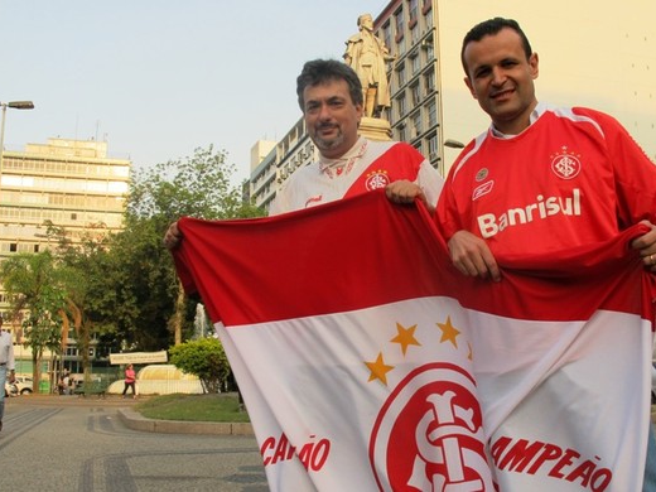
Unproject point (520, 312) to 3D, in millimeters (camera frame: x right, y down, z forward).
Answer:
(635, 218, 2442)

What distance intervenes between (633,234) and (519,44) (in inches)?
32.9

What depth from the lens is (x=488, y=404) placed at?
2465mm

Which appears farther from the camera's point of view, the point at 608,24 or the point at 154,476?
the point at 608,24

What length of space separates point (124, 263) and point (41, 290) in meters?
5.35

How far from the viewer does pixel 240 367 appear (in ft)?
10.8

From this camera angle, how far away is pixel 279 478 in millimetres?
2894

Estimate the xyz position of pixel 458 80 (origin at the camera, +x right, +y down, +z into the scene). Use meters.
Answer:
(9.48, -12.05, 53.87)

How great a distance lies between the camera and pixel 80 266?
163 ft

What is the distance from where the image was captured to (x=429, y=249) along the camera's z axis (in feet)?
9.27

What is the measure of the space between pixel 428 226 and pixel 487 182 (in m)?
0.31

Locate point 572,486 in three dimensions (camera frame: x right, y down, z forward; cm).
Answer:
(75, 74, 226)

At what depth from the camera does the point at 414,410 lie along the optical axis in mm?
2746

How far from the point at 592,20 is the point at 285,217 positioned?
56645 mm

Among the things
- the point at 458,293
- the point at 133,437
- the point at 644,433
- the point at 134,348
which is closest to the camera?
the point at 644,433

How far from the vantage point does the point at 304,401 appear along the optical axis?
3013 millimetres

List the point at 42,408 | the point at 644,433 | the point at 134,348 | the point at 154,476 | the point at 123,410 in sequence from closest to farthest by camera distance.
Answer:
the point at 644,433 < the point at 154,476 < the point at 123,410 < the point at 42,408 < the point at 134,348

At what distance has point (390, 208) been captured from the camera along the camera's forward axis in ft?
9.79

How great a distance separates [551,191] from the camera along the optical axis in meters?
2.45

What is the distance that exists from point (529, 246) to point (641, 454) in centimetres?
72

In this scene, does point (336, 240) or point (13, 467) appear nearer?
point (336, 240)

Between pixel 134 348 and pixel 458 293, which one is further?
pixel 134 348

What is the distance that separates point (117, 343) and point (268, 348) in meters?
54.7
